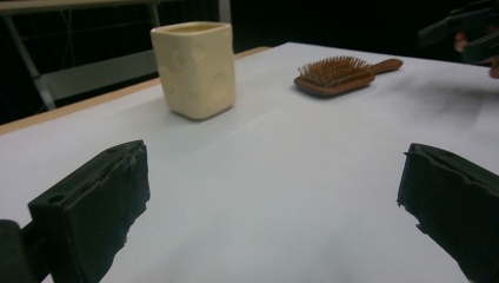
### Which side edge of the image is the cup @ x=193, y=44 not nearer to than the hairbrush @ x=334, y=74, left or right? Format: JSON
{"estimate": "right"}

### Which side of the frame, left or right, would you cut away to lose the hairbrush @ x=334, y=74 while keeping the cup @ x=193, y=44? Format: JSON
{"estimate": "right"}

